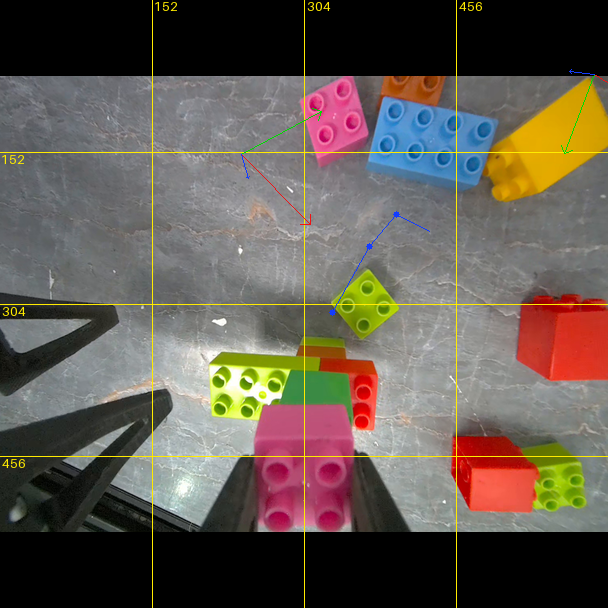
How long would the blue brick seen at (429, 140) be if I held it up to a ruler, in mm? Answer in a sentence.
In real life, the blue brick seen at (429, 140) is about 63 millimeters long.
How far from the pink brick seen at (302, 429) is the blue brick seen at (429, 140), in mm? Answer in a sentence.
The blue brick seen at (429, 140) and the pink brick seen at (302, 429) sit about 157 millimeters from each other.
